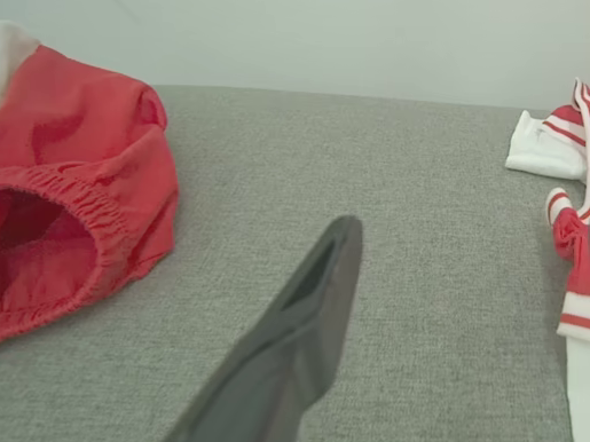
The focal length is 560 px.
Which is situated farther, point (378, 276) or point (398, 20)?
point (398, 20)

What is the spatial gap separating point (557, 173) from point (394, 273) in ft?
0.427

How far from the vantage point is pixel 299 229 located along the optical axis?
29.5 centimetres

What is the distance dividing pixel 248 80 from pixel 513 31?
290 millimetres

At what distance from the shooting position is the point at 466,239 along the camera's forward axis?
27.2 centimetres

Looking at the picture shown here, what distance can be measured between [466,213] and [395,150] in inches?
3.34

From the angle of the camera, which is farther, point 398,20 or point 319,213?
point 398,20

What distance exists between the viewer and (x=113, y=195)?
27.1 cm

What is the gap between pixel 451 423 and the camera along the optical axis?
0.196 metres

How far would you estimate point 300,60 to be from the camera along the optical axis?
0.619 meters

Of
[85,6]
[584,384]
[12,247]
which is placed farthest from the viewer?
[85,6]

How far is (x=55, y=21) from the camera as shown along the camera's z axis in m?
0.663

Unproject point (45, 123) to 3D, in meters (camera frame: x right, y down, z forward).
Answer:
(-0.114, -0.047, 0.308)

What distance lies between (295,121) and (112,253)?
0.193m

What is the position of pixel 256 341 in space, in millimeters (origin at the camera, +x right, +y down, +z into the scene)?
(-5, 17, 86)

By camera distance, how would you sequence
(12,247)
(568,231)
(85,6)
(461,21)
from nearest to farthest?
1. (568,231)
2. (12,247)
3. (461,21)
4. (85,6)

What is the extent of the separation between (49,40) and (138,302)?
500mm

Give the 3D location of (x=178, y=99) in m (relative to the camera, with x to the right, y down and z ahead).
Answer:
(-0.085, -0.094, 0.475)

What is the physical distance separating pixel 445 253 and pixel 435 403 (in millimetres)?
84

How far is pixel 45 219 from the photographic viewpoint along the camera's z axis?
294 mm

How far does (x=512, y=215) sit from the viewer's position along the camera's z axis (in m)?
0.285

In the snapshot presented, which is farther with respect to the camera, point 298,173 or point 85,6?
point 85,6

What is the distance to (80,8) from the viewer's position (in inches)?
25.55
